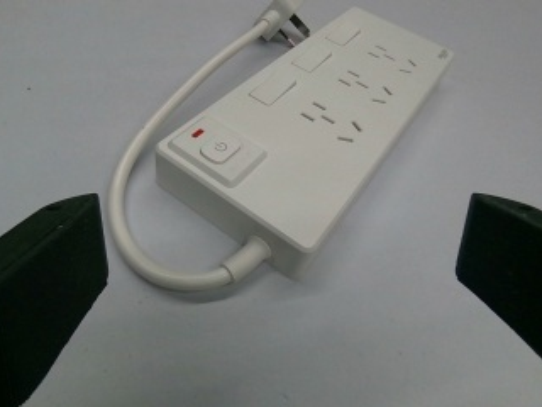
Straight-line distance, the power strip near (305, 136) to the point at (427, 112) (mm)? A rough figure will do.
122 millimetres
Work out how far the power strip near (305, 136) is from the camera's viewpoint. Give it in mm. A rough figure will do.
188 millimetres
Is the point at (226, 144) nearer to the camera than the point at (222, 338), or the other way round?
the point at (222, 338)
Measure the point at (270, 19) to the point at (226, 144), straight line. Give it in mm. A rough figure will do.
126 millimetres
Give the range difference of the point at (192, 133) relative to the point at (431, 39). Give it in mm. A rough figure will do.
-158 millimetres
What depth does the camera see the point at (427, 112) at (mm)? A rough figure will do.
262 millimetres
